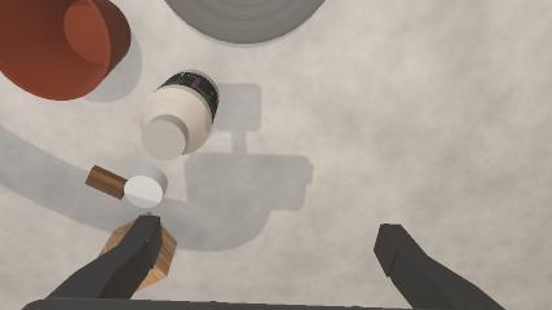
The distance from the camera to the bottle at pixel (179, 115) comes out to 8 inches.
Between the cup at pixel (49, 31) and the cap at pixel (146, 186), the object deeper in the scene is the cap.
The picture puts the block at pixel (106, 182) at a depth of 12 inches.
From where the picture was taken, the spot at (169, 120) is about 7 inches away.
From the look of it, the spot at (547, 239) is 17 inches from the camera.
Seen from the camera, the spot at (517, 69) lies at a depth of 12 inches.
